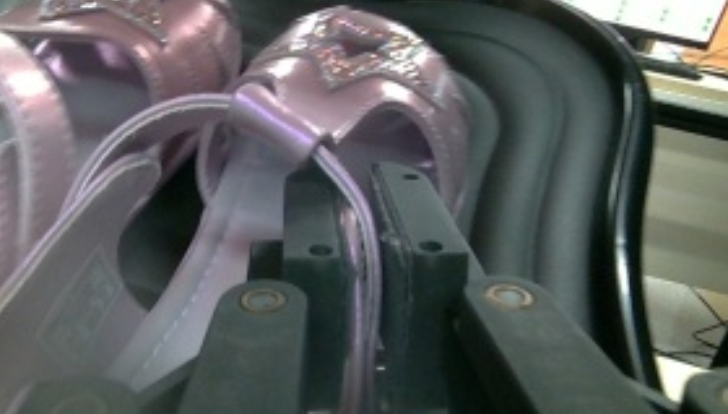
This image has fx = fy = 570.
Input: Please report the distance between the lens and the spot at pixel column 638, row 170.
[A] 11 cm
[B] 19 cm
[C] 6 cm
Output: B
Input: Which one is farther, camera-wise: the spot at pixel column 674, row 303 or the spot at pixel column 495, row 295?
[A] the spot at pixel column 674, row 303
[B] the spot at pixel column 495, row 295
Output: A
Input: Which is closest to the camera between the spot at pixel column 487, row 89 and the spot at pixel column 367, row 358?
[A] the spot at pixel column 367, row 358
[B] the spot at pixel column 487, row 89
Output: A
